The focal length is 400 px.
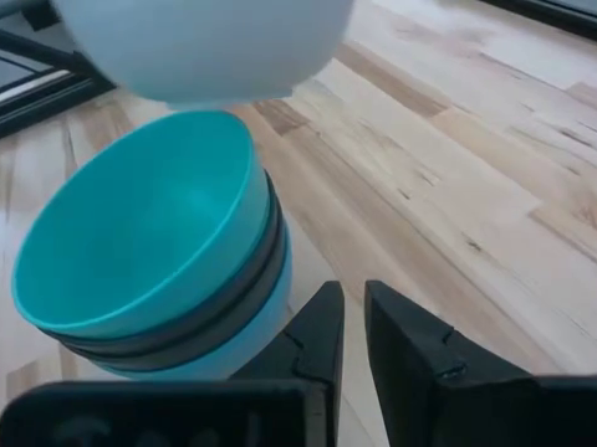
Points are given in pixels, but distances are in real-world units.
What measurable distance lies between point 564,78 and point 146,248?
44.4 centimetres

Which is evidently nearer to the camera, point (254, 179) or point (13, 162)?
point (254, 179)

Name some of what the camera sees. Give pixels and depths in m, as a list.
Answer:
- white bowl [207,45]: 0.164 m

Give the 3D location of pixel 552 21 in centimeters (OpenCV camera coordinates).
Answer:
(31.5, -25.0, 48.5)

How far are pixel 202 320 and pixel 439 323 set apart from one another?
0.144 m

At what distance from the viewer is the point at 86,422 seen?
0.118 ft

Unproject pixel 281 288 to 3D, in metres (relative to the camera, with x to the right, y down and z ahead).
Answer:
(-0.010, 0.039, 0.242)

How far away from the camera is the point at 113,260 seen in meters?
0.274

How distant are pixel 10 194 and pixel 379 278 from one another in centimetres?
45.6

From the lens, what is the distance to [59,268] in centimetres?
24.3

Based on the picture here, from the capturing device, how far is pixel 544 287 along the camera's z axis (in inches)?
10.94

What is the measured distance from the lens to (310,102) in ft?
1.595

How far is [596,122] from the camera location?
1.207 ft

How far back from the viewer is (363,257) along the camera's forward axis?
328 mm

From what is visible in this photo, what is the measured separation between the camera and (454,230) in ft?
1.069

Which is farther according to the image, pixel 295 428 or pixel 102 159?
pixel 102 159

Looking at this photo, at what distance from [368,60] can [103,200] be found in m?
0.384

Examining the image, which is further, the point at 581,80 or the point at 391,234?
the point at 581,80
